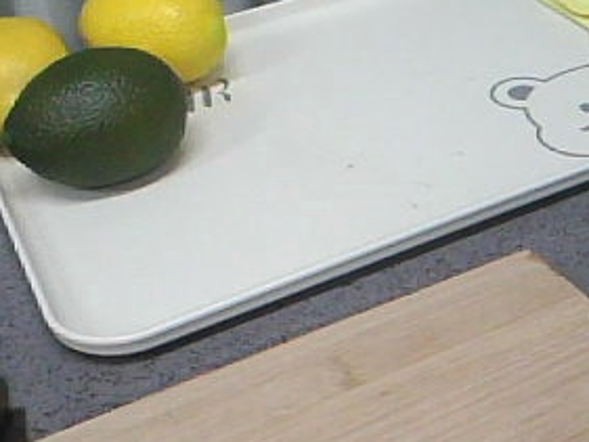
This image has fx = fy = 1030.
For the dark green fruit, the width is 8.2 centimetres.
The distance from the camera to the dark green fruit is 47.3 centimetres.
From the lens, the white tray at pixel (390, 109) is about 55.4 centimetres away.
